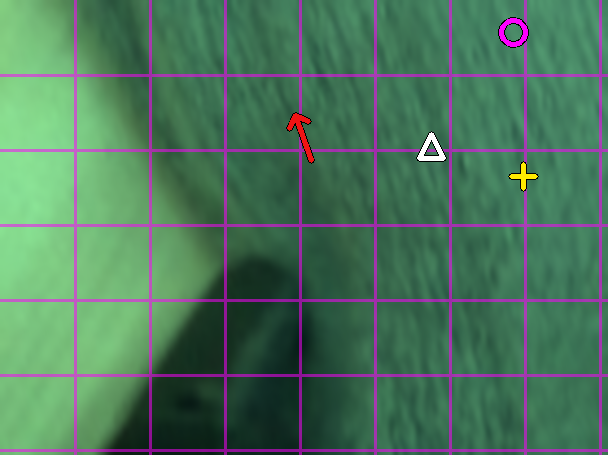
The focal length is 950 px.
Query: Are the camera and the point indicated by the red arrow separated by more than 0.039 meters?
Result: Yes
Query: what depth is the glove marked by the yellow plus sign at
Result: About 0.089 meters
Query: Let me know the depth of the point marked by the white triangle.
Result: About 0.091 meters
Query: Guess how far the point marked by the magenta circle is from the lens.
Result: About 0.095 meters
